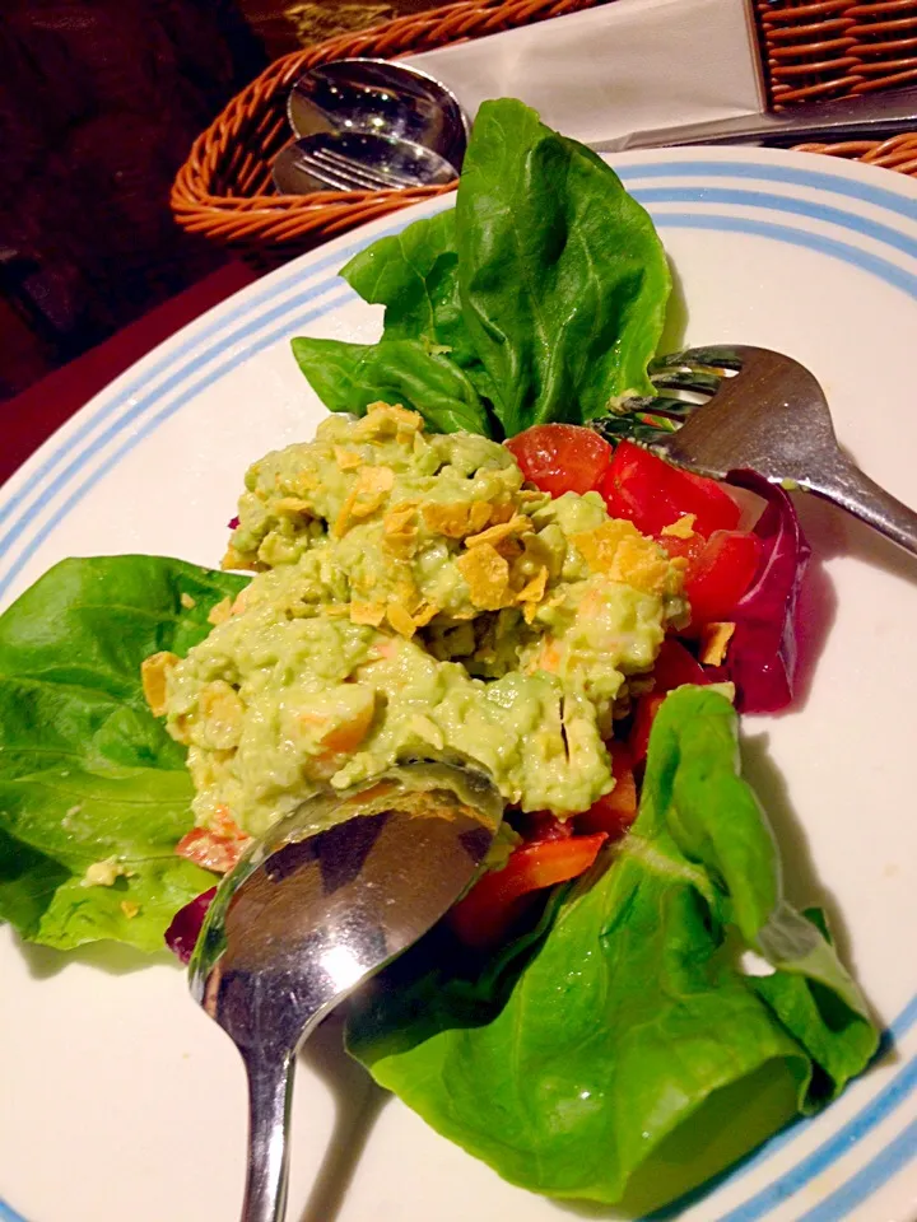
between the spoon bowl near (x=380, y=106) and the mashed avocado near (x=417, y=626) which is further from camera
spoon bowl
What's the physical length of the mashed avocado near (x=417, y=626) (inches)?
3.8
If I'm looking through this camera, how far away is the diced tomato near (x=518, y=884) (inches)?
9.7
